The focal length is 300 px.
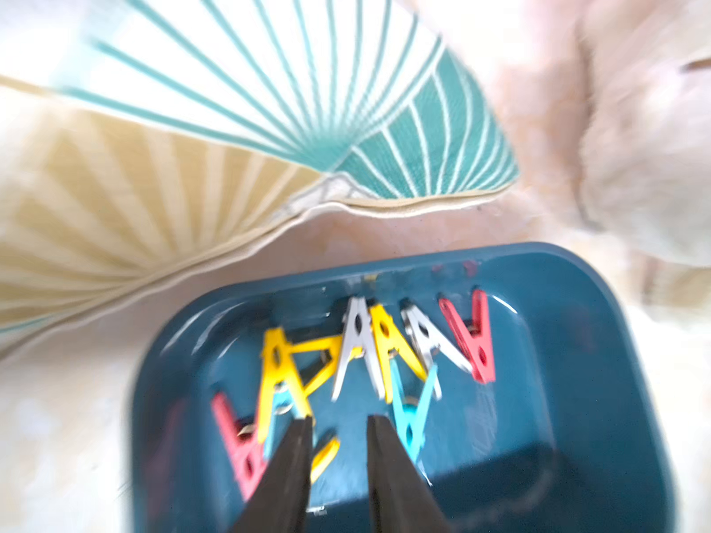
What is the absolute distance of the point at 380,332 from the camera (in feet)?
0.636

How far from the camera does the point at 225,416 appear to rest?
0.171 metres

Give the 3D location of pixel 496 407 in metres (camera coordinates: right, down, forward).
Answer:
(0.095, 0.091, 0.213)

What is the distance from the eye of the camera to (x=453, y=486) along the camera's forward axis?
0.198m

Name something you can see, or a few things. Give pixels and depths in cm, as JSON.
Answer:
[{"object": "storage box", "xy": [553, 391], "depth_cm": 21.7}]

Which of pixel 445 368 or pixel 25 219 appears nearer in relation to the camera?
pixel 25 219

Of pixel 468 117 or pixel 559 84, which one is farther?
pixel 559 84

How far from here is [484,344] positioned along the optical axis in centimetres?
21.0

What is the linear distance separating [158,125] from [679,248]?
266 mm

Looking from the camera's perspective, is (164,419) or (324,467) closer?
(164,419)

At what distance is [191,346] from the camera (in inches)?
5.64

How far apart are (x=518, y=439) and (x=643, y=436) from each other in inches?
2.58

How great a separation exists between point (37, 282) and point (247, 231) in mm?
63

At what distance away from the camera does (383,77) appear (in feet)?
0.321

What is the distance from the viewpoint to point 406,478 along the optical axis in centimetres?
6.9

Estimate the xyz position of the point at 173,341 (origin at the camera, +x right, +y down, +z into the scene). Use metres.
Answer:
(-0.081, 0.031, 0.128)

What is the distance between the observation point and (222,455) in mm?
169

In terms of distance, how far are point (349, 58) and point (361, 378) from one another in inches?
6.56
